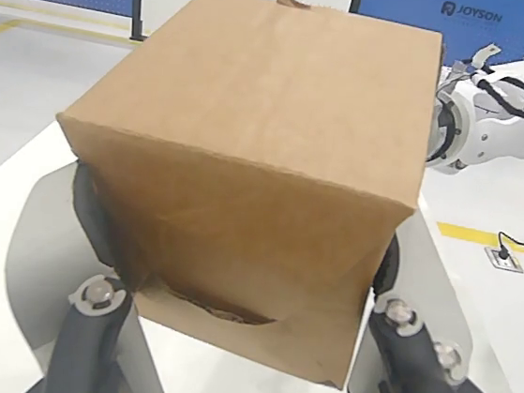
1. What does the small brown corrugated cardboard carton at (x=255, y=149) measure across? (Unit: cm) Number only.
7.4
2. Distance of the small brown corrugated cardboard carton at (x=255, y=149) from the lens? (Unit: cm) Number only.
8.8
